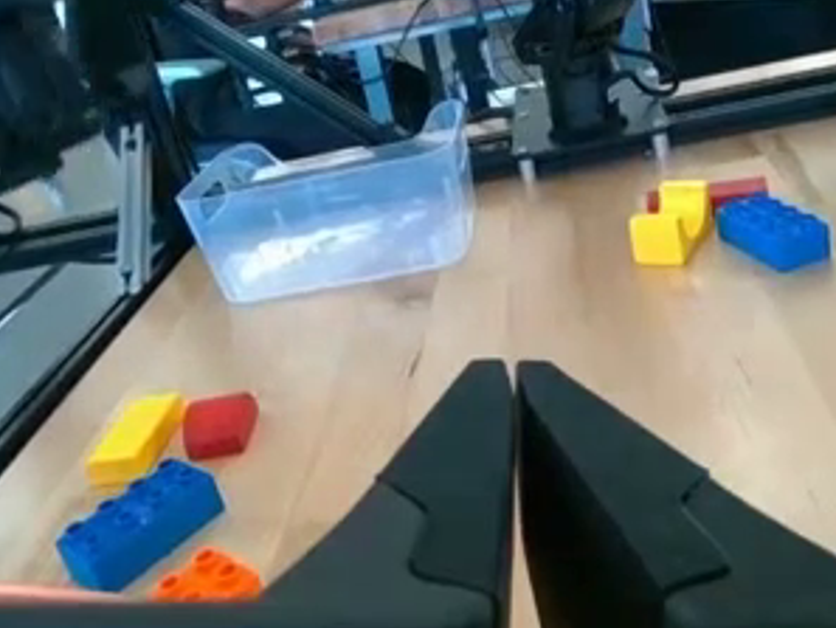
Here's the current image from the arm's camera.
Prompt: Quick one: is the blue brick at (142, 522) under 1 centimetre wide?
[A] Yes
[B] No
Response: B

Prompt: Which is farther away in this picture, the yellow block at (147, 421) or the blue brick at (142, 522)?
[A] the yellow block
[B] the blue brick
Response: A

